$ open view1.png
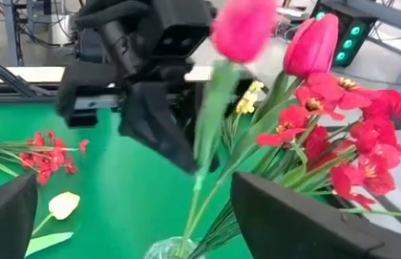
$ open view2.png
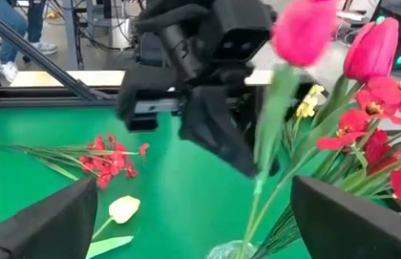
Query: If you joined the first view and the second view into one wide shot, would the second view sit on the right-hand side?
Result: no
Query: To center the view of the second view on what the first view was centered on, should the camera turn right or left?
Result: right
